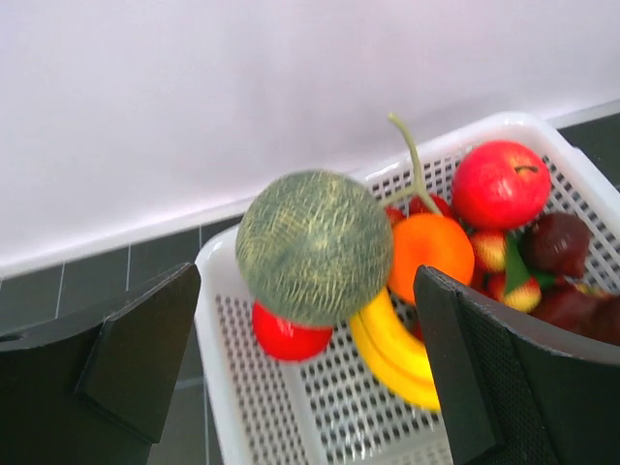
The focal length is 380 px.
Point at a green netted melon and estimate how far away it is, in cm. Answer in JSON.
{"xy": [315, 244], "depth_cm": 23.6}
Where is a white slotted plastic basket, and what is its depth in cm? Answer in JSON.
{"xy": [315, 412], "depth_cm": 37.0}
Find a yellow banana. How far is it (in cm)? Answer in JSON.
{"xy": [418, 392], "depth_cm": 30.2}
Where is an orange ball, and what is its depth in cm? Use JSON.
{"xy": [429, 239], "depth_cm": 29.9}
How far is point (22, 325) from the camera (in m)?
0.497
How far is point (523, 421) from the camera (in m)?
0.075
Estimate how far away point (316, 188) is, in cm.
25.0
